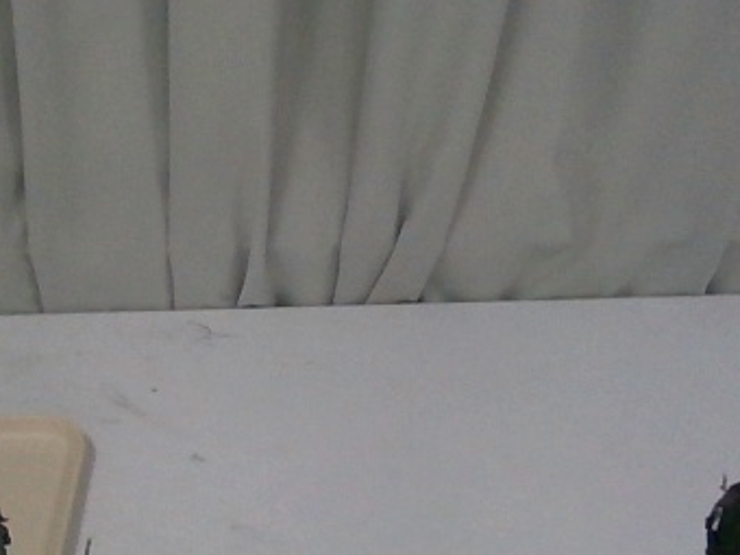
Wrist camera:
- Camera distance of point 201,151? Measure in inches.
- I'd say 22.2 in.
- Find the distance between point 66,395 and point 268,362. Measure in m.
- Estimated: 0.140 m.
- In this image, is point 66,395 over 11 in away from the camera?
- yes
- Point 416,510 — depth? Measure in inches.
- Roughly 19.1 in.
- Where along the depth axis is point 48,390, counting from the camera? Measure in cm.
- Somewhere near 55.5 cm.
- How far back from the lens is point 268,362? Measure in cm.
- Roughly 60.2 cm from the viewpoint.
